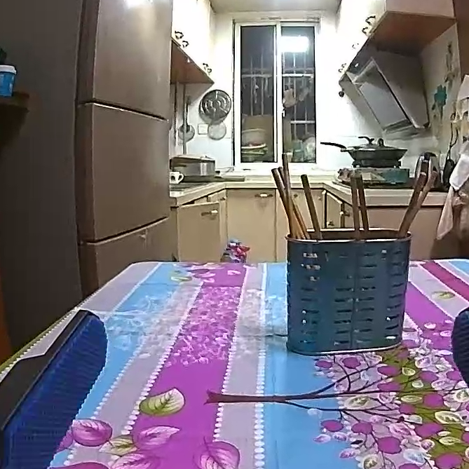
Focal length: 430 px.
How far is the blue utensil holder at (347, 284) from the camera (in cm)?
51.4
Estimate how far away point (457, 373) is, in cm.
41.4
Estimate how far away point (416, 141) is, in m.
2.657
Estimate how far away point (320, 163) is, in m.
3.905
